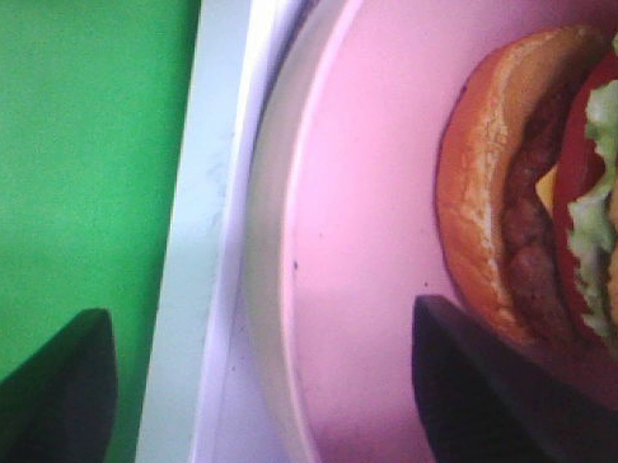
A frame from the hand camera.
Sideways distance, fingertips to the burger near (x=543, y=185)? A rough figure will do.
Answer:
3 in right.
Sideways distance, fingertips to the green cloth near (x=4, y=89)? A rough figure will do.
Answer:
3 in left.
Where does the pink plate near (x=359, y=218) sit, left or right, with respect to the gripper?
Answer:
I'm going with right.
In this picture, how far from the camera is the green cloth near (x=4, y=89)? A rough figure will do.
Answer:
Roughly 7 in.
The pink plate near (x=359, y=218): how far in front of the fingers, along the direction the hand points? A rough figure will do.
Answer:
Roughly 3 in ahead of the tips.
